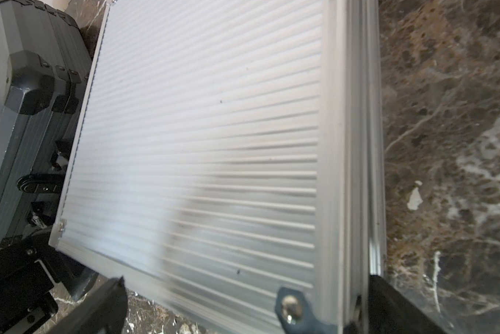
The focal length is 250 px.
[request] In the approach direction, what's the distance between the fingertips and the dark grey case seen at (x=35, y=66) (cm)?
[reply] About 22.0 cm, forward only.
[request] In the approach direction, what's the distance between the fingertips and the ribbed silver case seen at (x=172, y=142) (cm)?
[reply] About 6.0 cm, forward only.
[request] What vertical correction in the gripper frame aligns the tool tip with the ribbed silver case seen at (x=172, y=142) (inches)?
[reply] The up/down offset of the ribbed silver case seen at (x=172, y=142) from the tool axis, in the gripper's frame, is 1.2 in up.
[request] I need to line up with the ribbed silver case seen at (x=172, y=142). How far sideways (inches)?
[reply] 1.6 in left, approximately.
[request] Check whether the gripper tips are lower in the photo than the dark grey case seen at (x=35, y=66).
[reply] Yes.
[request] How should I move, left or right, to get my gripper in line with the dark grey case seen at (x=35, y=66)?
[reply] For the dark grey case seen at (x=35, y=66), it's left.
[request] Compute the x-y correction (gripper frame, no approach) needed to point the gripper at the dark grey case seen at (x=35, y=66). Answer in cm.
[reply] To center the dark grey case seen at (x=35, y=66) on the tool axis, the gripper moves 23.4 cm left and 4.3 cm up.
